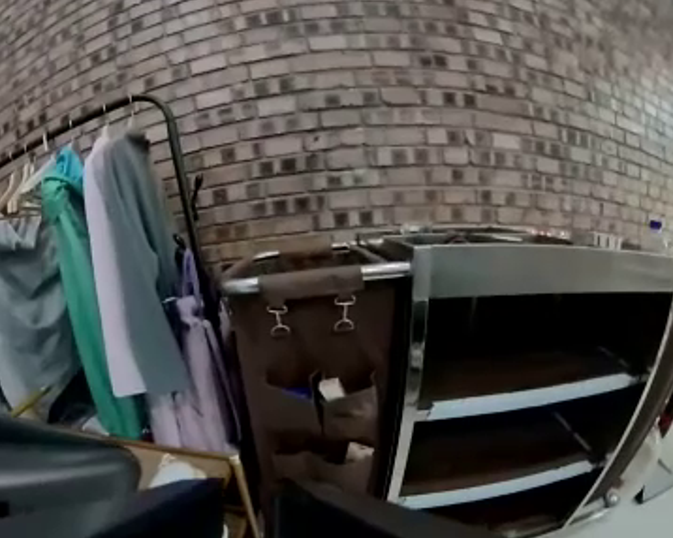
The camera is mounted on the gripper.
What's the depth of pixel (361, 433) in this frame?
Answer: Roughly 0.487 meters from the viewpoint.
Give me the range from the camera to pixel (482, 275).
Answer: It's roughly 0.442 meters from the lens.
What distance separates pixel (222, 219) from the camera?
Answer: Depth: 0.870 meters.
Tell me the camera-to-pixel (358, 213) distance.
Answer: Somewhere near 0.922 meters.
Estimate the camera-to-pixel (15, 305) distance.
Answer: The camera is 0.527 meters from pixel (15, 305).
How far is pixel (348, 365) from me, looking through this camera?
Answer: Estimated at 0.478 meters.
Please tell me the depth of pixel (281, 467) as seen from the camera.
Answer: It's about 0.503 meters away.
